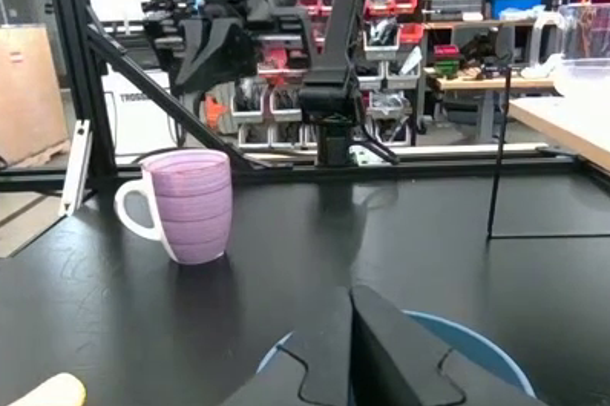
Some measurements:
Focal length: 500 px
Scanning the image from right to left, is the light purple mug at <184, 183> passed before the blue cup at <477, 347>? no
If this image were mirrored left-to-right, would the blue cup at <477, 347> then be to the left or right of the small handle at <144, 233>? left
After a quarter turn clockwise of the image, which of the light purple mug at <184, 183> or the blue cup at <477, 347> lies closer to the right edge? the light purple mug
In a depth visualization where nearer surfaces are drawn brighter, which would appear darker, the light purple mug at <184, 183> or the blue cup at <477, 347>? the light purple mug
Viewed in portrait after an anticlockwise quarter-turn, does the small handle at <144, 233> lie toward the bottom or top? bottom
Moving the small handle at <144, 233> and the blue cup at <477, 347> only sideways so that one eclipses the other as seen from the camera, which gets eclipsed, the blue cup at <477, 347> or the small handle at <144, 233>? the small handle
